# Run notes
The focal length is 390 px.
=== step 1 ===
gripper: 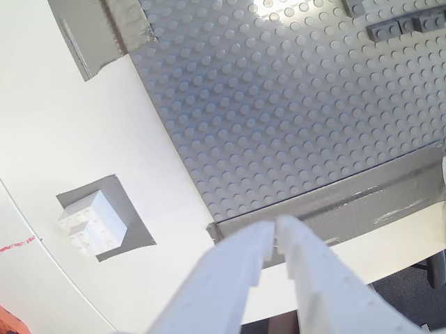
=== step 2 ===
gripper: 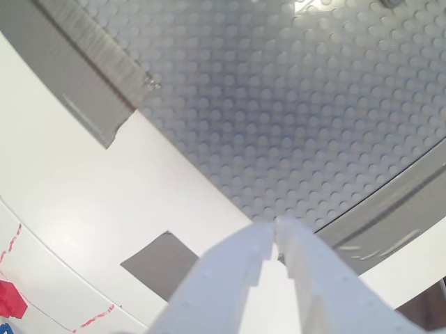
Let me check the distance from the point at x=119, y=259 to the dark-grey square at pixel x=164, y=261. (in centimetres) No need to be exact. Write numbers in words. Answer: Three centimetres.
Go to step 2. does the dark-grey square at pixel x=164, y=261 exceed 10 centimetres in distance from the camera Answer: Yep.
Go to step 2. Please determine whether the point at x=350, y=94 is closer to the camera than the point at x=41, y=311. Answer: Yep.
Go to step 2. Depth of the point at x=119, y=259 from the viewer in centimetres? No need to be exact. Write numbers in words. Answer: Twenty-three centimetres.
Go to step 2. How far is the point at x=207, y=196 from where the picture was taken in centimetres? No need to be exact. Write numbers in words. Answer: Twenty centimetres.
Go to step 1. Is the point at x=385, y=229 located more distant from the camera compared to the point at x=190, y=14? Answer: Yep.
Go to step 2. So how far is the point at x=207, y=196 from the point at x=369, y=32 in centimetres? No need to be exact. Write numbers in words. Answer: Twelve centimetres.
